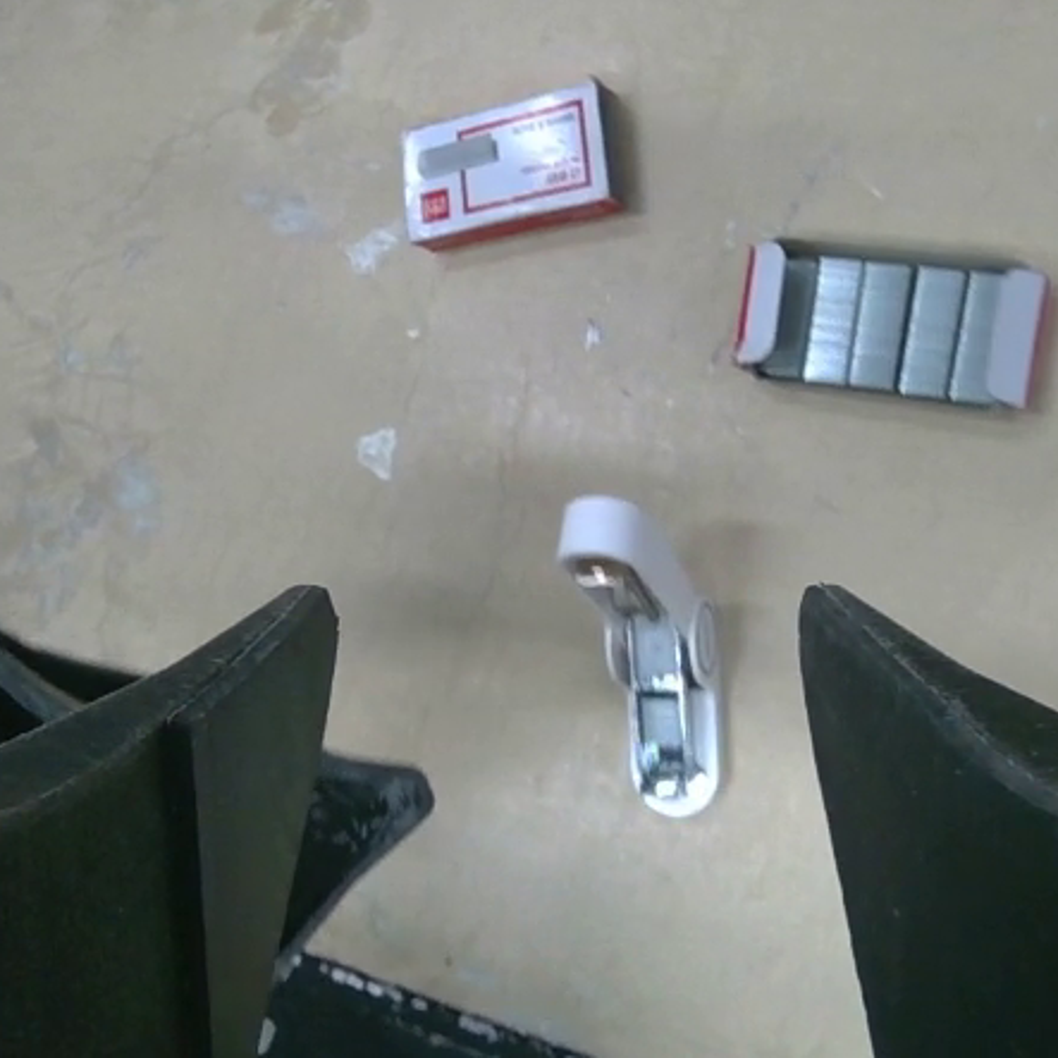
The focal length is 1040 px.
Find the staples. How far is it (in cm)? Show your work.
Position in the image: (894, 323)
Edge pixels: (870, 387), (890, 264)
Size in the image = √((890 - 870)² + (387 - 264)²) = 125 px
Actual size ≈ 3.4 cm
Distance = focal length × actual size / size in the image = 1040 × 3.4 / 125 = 28.3 cm
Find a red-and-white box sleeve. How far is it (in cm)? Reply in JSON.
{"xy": [512, 163], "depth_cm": 31.8}
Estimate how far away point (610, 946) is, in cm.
32.4
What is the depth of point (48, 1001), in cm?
7.0
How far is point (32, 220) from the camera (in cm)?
41.3
